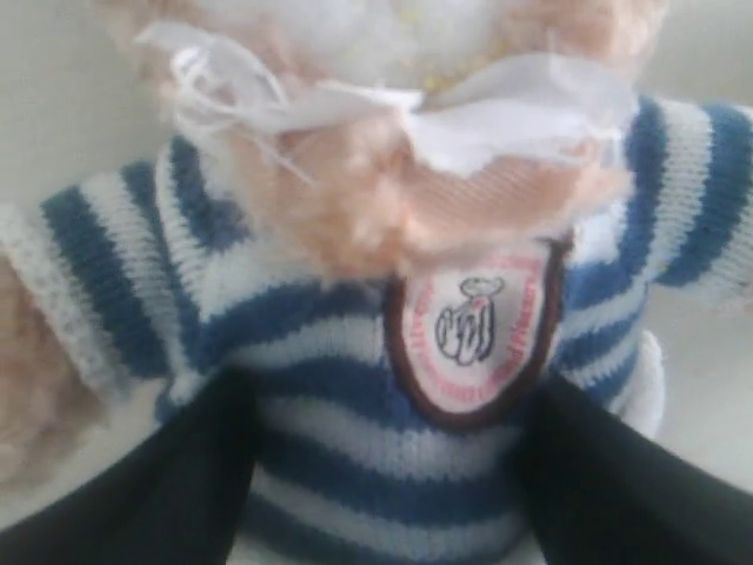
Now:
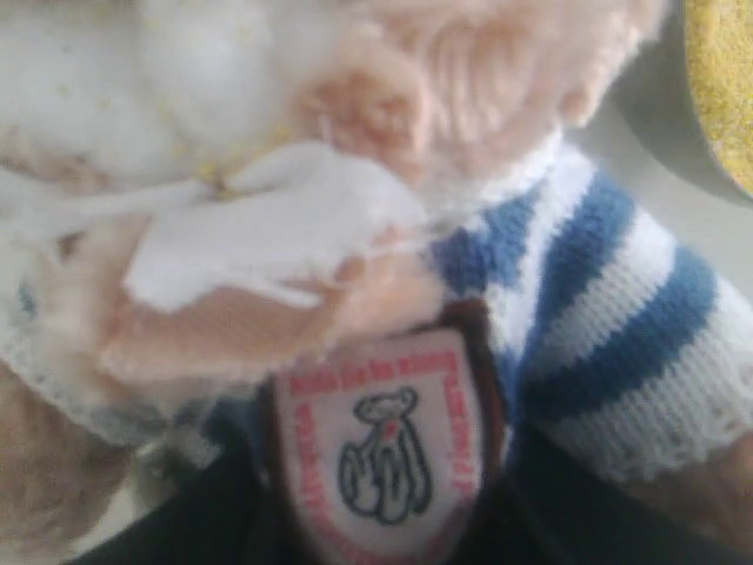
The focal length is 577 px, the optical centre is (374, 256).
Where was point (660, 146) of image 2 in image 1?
out of view
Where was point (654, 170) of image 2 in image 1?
out of view
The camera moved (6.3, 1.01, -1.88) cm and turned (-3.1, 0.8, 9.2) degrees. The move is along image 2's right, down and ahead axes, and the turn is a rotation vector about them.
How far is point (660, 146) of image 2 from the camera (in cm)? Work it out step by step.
Match in image 1: out of view, so can't triangulate
Estimated depth ≈ 23.6 cm
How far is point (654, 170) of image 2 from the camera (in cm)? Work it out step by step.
Match in image 1: out of view, so can't triangulate
Estimated depth ≈ 25.9 cm
